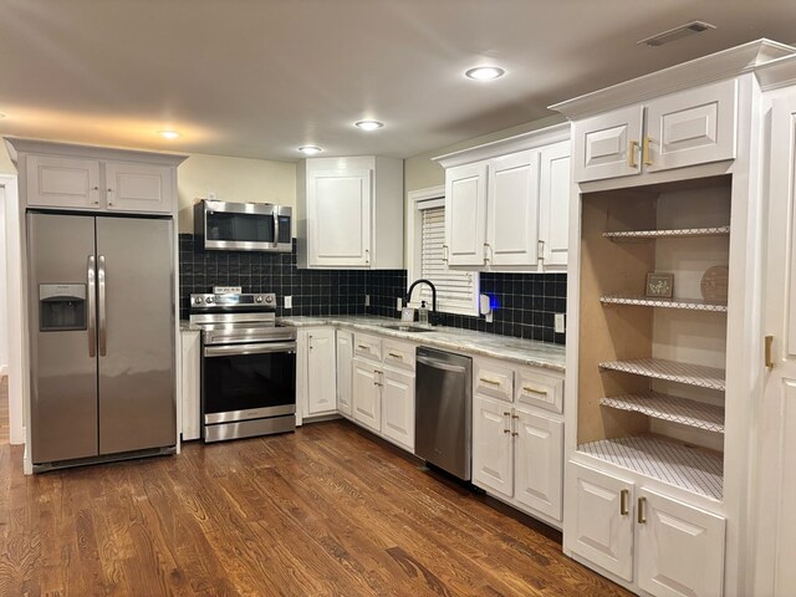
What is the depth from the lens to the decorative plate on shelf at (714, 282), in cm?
255.1
